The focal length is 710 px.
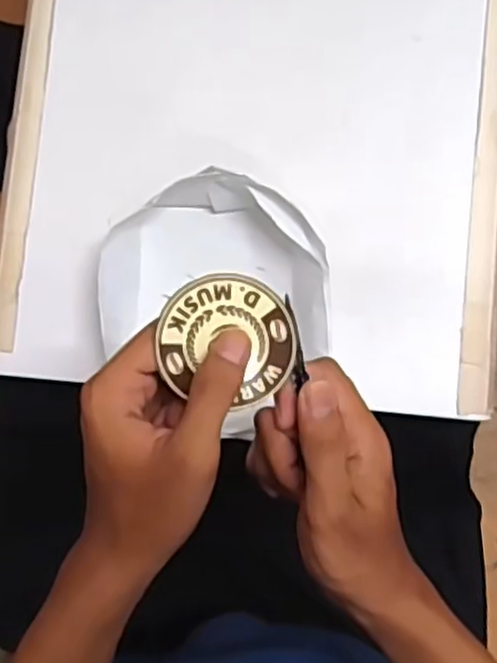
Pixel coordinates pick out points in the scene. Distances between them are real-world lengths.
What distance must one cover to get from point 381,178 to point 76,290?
0.259 meters

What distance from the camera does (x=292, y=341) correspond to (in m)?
0.346

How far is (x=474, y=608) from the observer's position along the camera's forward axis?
0.692 m

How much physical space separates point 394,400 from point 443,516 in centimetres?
19.3

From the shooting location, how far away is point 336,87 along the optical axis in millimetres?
585

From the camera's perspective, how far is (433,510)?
0.684 metres

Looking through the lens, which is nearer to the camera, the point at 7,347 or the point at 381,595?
the point at 381,595

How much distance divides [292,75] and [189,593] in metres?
0.429

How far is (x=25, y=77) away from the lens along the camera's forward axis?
0.586 metres

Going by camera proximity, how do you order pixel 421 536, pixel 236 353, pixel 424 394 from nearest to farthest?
pixel 236 353 → pixel 424 394 → pixel 421 536

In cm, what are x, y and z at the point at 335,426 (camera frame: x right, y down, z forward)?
(4.2, 4.6, 34.6)

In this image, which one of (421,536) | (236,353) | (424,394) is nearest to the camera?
(236,353)

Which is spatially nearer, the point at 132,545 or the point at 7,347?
the point at 132,545

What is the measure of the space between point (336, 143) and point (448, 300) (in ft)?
0.511

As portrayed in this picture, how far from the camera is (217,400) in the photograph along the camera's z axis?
0.331m

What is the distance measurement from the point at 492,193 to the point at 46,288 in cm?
36.2

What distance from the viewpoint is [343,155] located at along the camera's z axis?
1.904 ft

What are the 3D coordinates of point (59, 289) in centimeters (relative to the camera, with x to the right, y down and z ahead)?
(-14.8, -3.3, 55.9)

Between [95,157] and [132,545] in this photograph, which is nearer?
[132,545]

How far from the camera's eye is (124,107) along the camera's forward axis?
574 mm

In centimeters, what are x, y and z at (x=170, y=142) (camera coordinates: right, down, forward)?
(-6.3, -15.2, 57.4)

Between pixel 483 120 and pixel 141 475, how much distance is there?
0.414 metres

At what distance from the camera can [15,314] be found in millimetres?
559
